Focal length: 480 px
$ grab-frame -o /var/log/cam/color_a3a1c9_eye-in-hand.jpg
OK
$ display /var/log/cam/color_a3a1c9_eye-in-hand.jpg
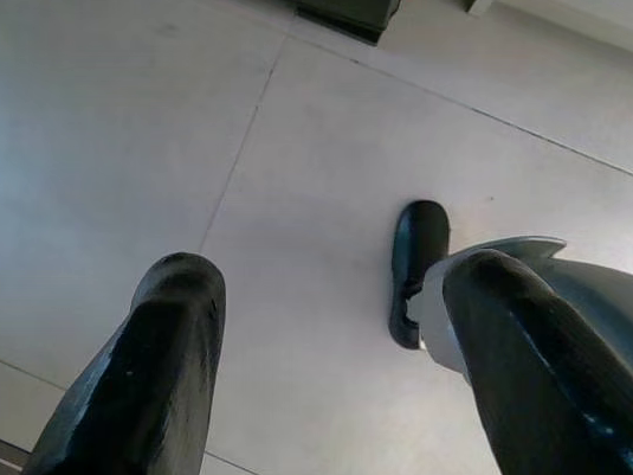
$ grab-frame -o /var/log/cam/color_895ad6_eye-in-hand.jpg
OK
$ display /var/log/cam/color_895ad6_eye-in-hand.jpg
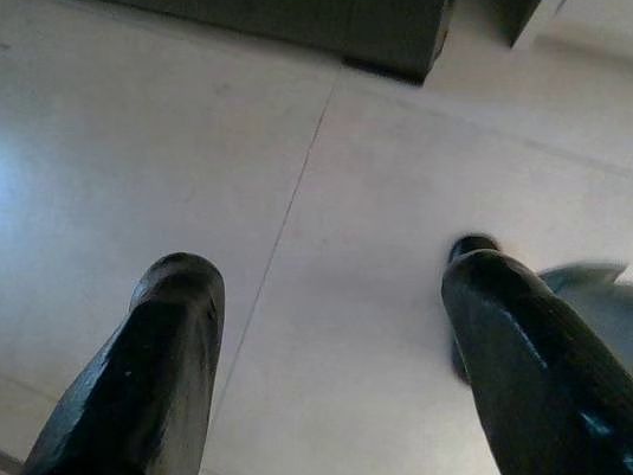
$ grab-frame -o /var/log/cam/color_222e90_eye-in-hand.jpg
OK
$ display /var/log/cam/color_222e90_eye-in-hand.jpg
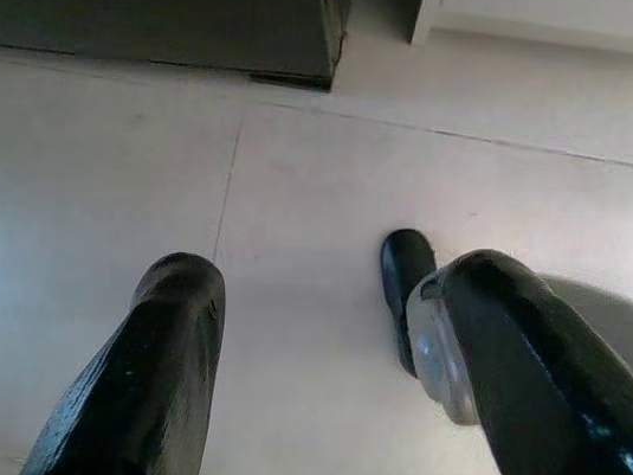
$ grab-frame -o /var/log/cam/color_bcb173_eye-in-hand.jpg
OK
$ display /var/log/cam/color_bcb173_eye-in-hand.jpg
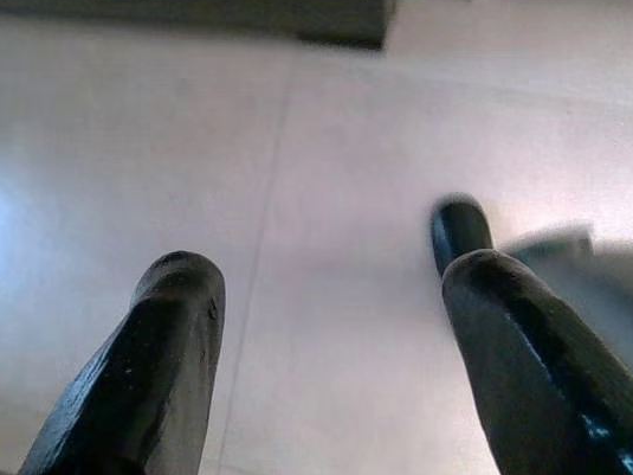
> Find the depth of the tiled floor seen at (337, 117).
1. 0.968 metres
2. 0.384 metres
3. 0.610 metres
3.
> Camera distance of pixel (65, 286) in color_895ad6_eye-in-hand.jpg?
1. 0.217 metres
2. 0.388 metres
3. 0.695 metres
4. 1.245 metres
3.
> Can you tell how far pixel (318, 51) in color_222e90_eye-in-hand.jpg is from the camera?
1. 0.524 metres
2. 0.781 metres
1.
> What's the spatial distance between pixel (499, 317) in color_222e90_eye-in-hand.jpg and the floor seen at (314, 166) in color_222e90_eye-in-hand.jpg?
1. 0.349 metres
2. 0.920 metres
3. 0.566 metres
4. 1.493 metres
3.
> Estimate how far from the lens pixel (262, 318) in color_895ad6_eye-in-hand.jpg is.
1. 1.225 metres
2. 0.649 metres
2.
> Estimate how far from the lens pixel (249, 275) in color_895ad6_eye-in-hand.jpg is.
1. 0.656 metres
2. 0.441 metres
1.
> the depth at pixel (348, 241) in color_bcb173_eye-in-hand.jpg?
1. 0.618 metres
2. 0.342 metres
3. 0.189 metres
1.
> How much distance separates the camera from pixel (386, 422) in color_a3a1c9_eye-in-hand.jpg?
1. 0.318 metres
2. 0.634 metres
2.
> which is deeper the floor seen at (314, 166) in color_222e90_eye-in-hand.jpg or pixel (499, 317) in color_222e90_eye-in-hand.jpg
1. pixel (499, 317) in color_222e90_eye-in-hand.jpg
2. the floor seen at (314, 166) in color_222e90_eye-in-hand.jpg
2.
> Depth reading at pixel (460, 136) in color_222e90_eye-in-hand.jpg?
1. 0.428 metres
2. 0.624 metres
2.
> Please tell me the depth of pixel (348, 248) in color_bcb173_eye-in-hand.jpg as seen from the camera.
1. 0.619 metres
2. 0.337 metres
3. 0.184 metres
1.
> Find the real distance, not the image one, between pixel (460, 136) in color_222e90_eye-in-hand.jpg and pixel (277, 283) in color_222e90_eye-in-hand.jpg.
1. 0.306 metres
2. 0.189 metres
1.
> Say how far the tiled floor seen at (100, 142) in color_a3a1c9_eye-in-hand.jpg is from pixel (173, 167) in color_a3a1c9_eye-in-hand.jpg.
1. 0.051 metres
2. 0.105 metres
2.
